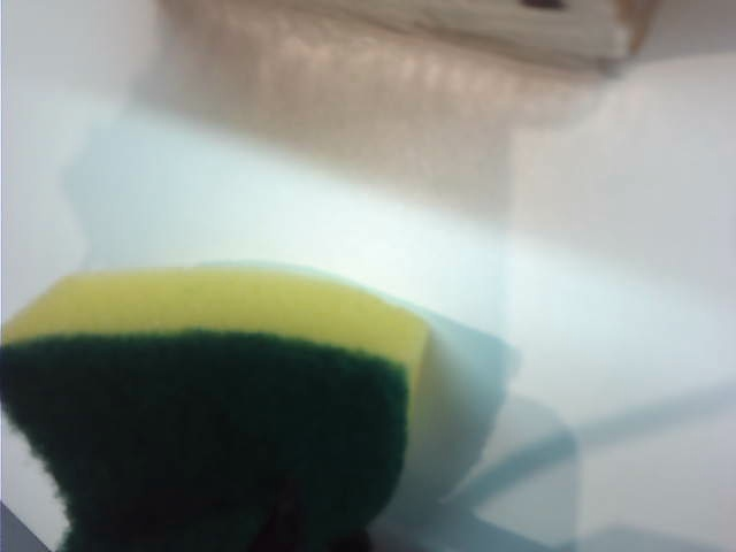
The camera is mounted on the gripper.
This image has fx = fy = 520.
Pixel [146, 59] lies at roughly 0.102 m from the camera.
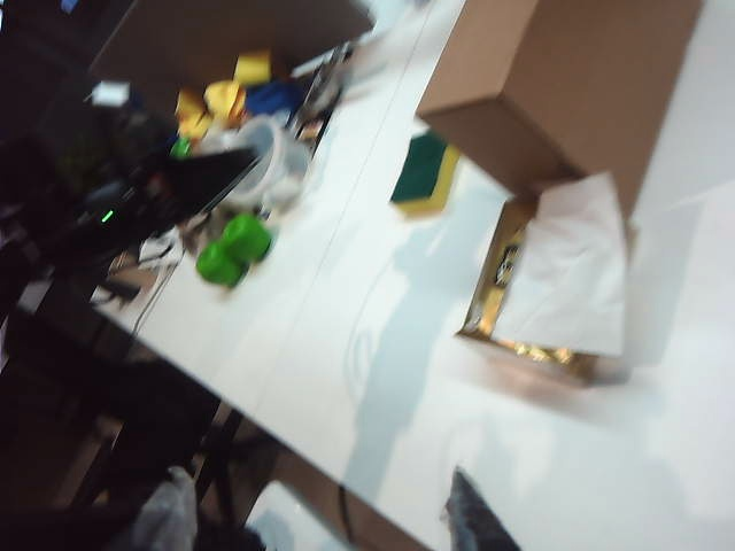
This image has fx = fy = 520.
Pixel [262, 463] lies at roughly 2.121 m from the camera.
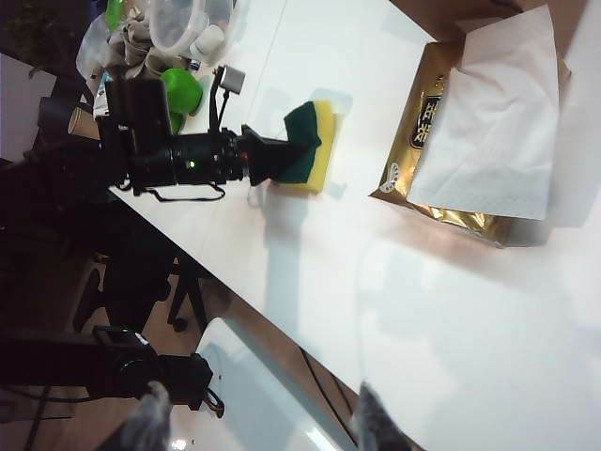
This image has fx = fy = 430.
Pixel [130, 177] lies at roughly 0.456 m from the camera.
